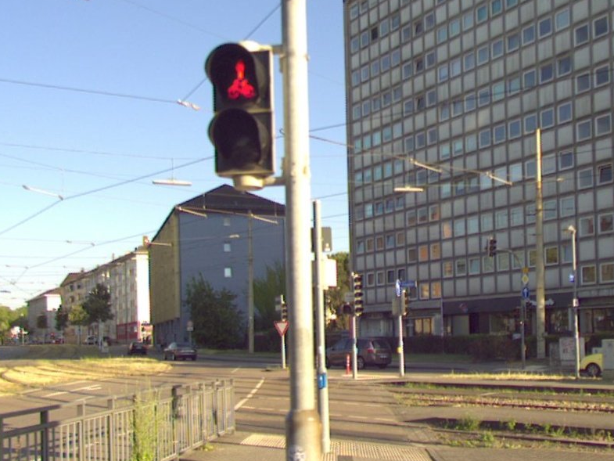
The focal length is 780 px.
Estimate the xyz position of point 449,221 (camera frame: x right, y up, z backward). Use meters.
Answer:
(10.79, 0.68, -58.94)

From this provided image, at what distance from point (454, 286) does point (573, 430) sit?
4608 cm

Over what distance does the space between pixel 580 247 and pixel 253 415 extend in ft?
121

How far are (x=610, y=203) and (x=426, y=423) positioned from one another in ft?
120

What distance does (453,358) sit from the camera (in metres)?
44.2

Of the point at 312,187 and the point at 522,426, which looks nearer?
the point at 312,187

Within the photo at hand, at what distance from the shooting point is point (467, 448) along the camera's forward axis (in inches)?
413

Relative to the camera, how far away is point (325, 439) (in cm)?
1219

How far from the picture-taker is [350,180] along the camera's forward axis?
232 ft

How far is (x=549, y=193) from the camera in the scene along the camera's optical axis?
50.7 m

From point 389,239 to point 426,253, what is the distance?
748cm

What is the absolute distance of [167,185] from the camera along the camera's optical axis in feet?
107

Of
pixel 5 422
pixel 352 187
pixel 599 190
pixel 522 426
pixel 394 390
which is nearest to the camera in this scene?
pixel 522 426

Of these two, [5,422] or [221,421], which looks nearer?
[221,421]

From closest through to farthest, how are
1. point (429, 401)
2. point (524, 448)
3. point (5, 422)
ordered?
point (524, 448), point (5, 422), point (429, 401)

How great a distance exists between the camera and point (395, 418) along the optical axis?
15.2m

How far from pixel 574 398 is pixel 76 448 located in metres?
12.5

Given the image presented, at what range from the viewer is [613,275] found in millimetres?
49692

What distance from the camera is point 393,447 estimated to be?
36.2 feet

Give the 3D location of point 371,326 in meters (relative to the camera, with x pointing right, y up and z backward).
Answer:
(5.86, -8.33, -68.87)

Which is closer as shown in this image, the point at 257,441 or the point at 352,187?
the point at 257,441

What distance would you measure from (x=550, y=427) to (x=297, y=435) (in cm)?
426

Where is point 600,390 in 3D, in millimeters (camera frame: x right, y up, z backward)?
(7797, -4086, -20029)
